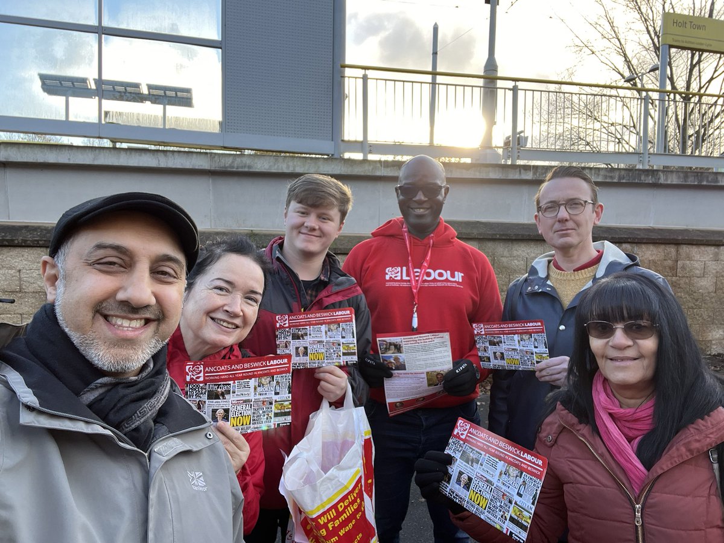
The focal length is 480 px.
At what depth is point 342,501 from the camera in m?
2.04

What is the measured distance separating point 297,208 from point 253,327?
2.31ft

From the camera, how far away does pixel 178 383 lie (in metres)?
1.88

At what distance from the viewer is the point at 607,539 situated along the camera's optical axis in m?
1.74

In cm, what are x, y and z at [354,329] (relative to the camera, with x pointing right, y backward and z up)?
(-4, -235, -29)

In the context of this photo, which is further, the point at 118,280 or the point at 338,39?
the point at 338,39

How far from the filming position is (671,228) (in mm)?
8195

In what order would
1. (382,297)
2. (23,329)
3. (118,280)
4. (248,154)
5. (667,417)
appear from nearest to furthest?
(118,280) < (667,417) < (23,329) < (382,297) < (248,154)

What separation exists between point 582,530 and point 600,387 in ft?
1.79

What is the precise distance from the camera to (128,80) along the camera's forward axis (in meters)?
7.14

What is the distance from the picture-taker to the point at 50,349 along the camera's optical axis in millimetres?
1242

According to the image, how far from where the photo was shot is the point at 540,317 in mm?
2678

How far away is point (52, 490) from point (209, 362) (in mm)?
815

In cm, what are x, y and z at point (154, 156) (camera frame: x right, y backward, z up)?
(-299, -686, 165)

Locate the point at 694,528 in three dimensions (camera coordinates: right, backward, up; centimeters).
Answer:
(113, -162, -87)

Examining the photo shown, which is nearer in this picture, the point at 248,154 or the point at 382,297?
the point at 382,297

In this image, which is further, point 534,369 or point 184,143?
point 184,143

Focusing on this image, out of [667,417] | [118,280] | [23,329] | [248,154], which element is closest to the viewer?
[118,280]

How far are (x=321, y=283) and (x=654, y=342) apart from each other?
159 centimetres

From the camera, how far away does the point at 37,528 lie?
1.02 m

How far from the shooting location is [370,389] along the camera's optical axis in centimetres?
288

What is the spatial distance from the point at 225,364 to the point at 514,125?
27.0 feet

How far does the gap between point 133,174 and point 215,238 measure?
5447 mm
